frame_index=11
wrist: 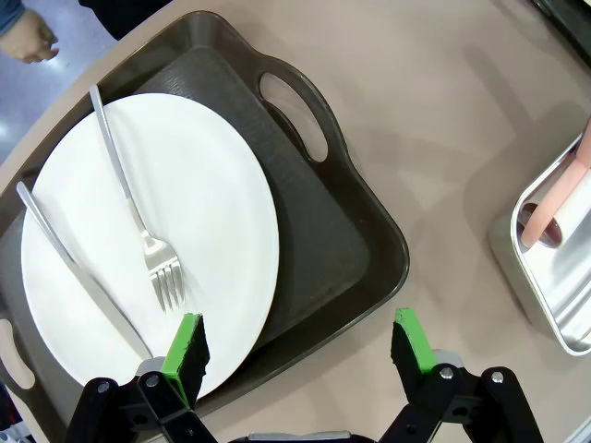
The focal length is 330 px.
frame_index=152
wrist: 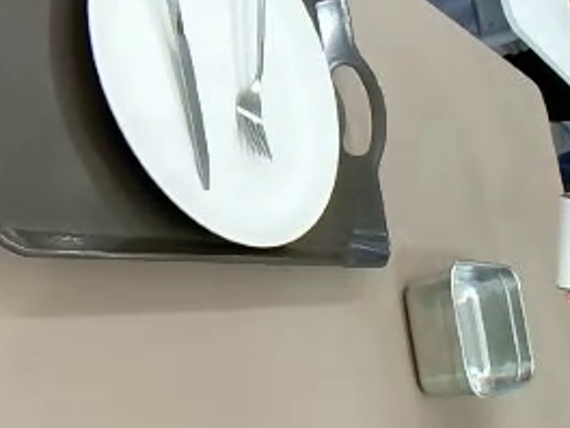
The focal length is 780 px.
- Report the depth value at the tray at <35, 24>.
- Depth: 0.422 m.
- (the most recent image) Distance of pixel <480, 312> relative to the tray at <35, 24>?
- approx 0.548 m
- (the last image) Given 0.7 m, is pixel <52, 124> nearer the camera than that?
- Yes
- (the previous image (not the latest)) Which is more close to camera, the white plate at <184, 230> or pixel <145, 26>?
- the white plate at <184, 230>
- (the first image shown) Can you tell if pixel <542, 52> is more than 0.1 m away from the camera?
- Yes
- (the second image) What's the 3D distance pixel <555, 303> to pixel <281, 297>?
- Estimated: 0.661 m.
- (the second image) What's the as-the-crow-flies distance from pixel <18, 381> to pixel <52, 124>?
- approx 0.140 m
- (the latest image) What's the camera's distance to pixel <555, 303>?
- It's roughly 1.085 m from the lens.
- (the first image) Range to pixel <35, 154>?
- Somewhere near 0.250 m.
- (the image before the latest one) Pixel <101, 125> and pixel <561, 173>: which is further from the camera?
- The more distant is pixel <101, 125>.
